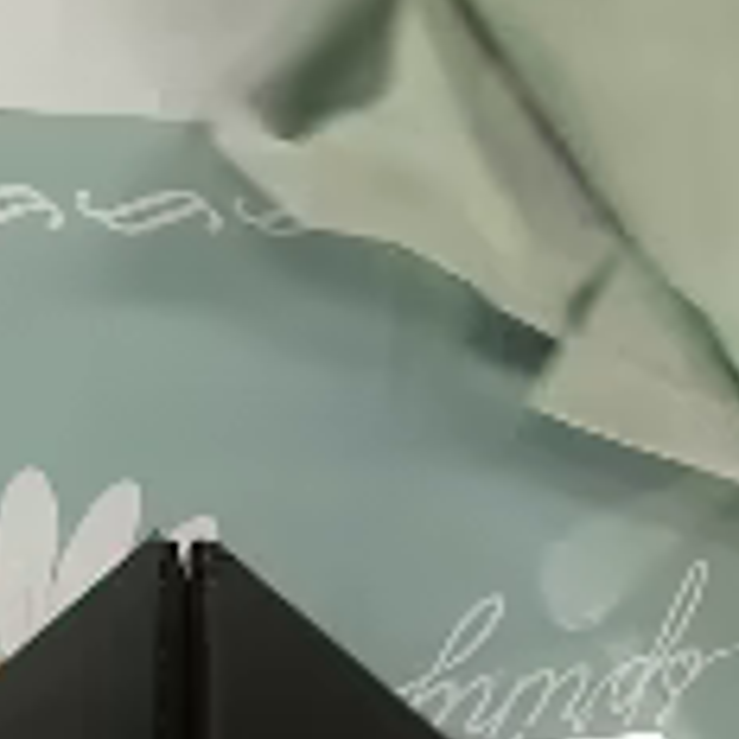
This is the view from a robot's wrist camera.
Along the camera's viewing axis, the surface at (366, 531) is 0.353 metres out.
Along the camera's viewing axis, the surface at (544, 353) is 0.367 metres out.
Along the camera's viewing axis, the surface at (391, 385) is 0.347 metres out.
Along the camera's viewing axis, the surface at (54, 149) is 0.293 metres out.
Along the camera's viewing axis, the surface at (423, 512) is 0.360 metres out.
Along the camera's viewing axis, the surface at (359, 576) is 0.355 metres out.
